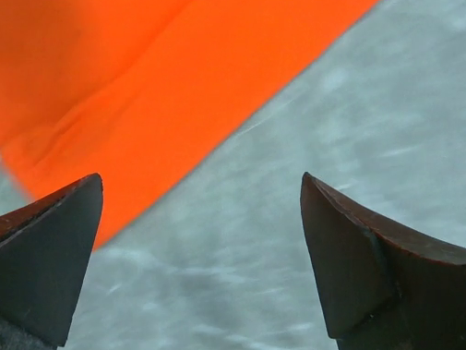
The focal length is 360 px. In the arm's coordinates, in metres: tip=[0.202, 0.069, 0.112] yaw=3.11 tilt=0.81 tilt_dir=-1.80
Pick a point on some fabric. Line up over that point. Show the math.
Fabric: pixel (105, 46)
Going straight down, the gripper lands at: (175, 151)
Error right in the image ~ -0.045 m
Error up in the image ~ 0.072 m
Image right, in the arm's axes = (cos(yaw), sin(yaw)) = (cos(3.11), sin(3.11)) = (-1.000, 0.032)
Image up, in the arm's axes = (-sin(yaw), cos(yaw)) = (-0.032, -1.000)
Move = error right * image right + error up * image up = -0.045 * (-1.000, 0.032) + 0.072 * (-0.032, -1.000) = (0.043, -0.073) m
Goal = tip + move = (0.202, 0.069) + (0.043, -0.073) = (0.245, -0.004) m
Distance to move = sqrt(0.043**2 + (-0.073)**2) = 0.085 m
Lined up before moving (within 0.02 m)? 0.085 >= 0.02, so no
